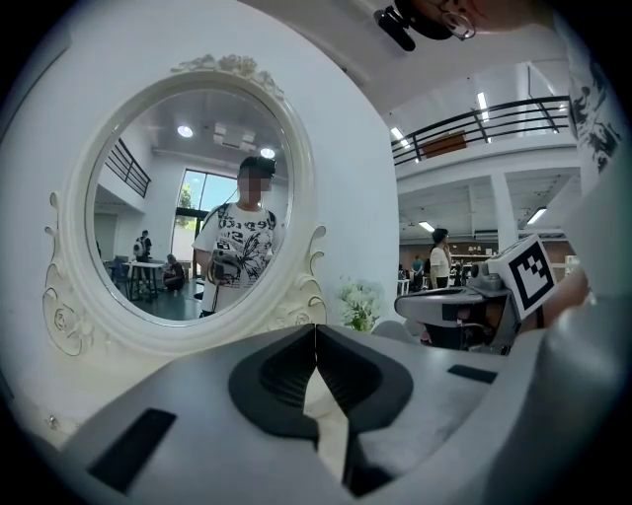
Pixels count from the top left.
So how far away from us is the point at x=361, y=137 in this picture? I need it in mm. 561 millimetres
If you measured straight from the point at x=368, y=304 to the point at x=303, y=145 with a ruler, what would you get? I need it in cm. 41 centimetres
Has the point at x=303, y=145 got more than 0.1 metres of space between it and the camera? yep
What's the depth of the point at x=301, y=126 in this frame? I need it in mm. 315 millimetres
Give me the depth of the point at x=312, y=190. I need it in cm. 34 centimetres
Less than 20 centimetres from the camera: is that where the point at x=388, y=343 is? yep
